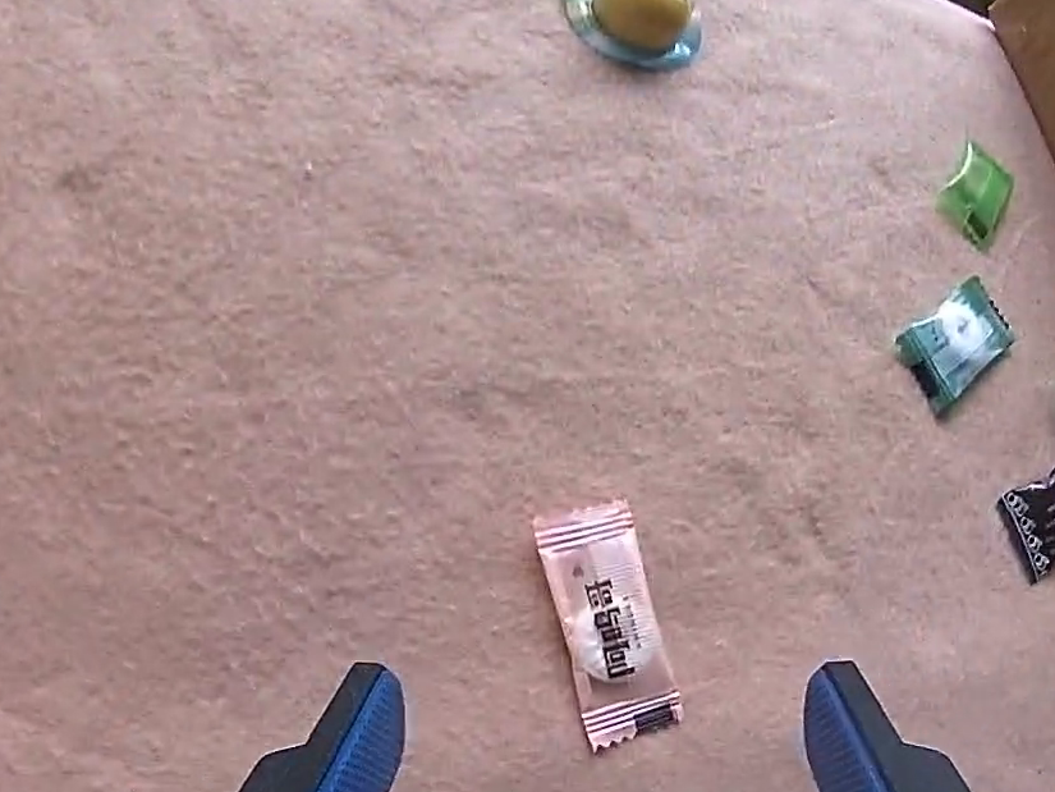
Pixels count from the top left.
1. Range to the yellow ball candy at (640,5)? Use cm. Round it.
19 cm from the camera.
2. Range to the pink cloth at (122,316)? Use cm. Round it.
14 cm from the camera.
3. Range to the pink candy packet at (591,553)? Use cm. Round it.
17 cm from the camera.
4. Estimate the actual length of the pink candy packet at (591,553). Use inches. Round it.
2 in or so.
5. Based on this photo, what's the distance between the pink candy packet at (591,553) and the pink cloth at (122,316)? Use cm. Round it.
approx 12 cm
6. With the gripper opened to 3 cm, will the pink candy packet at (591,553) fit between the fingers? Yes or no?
yes
